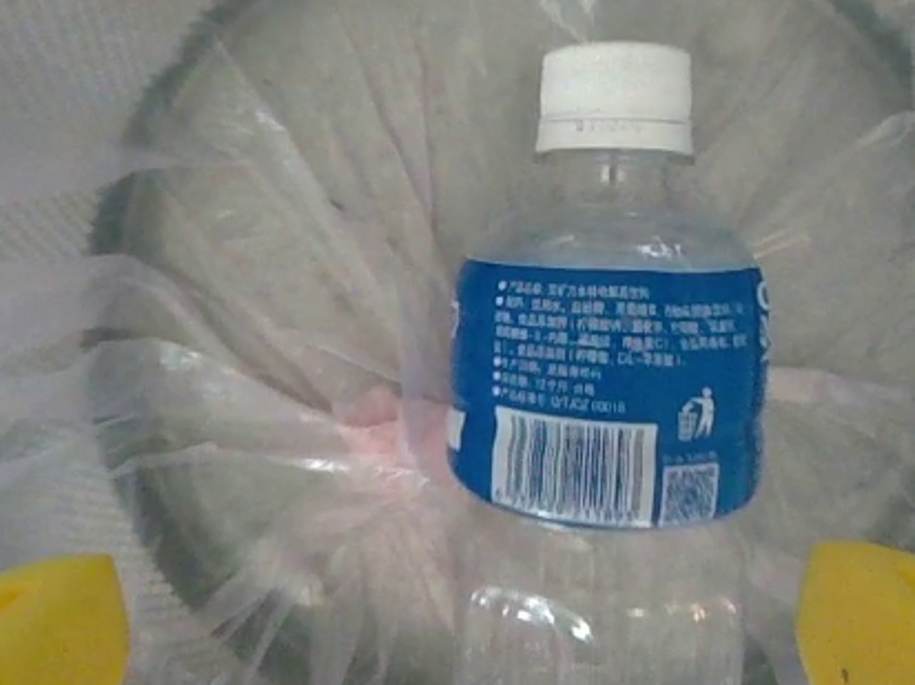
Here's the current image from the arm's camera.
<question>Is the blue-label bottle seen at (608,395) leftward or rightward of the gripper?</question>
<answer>right</answer>
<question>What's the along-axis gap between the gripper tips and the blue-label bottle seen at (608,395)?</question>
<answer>59 mm</answer>
